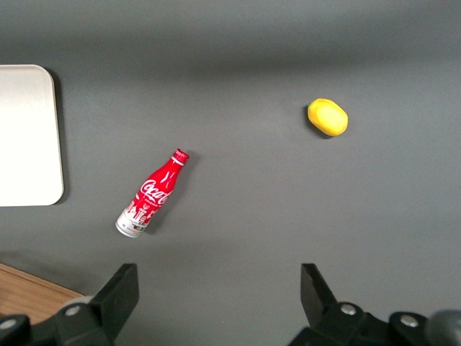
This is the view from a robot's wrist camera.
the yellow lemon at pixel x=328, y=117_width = 5.7 cm
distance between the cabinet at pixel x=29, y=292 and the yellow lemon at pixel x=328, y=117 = 66.6 cm
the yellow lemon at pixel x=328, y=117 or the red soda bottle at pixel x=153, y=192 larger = The red soda bottle
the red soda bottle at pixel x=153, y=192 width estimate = 5.1 cm
